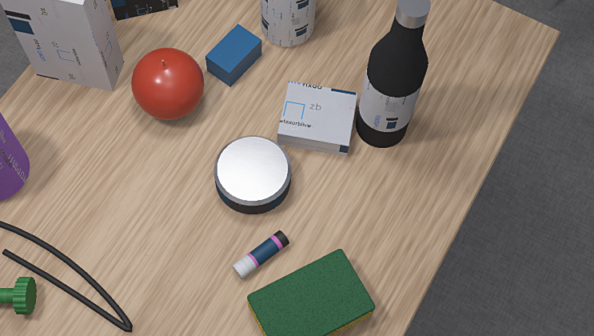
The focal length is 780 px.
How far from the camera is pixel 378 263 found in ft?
2.765

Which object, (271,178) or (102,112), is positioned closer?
(271,178)

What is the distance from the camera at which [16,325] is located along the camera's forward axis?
80.1 cm

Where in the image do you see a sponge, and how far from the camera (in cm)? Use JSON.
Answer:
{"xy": [312, 302], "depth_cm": 78.8}

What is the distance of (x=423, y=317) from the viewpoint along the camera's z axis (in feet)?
5.660

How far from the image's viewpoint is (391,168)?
0.892m

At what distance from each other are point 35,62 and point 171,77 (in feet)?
0.577

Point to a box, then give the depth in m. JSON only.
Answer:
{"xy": [317, 118], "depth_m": 0.885}

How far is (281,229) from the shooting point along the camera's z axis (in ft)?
2.808

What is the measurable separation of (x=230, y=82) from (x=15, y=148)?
255mm

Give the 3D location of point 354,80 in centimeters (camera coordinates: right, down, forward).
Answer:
(7.0, -10.6, 94.1)

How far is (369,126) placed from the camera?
0.870 meters

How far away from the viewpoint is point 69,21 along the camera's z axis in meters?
0.804

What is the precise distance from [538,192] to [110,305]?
51.59 inches

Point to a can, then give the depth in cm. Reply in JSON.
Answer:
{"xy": [253, 174], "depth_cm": 84.4}

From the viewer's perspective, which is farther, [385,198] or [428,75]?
[428,75]

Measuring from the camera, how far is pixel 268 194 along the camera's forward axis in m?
0.835

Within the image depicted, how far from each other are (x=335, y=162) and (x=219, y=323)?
225mm

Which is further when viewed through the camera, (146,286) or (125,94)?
(125,94)

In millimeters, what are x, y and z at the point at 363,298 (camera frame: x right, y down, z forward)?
(67, 132, 792)
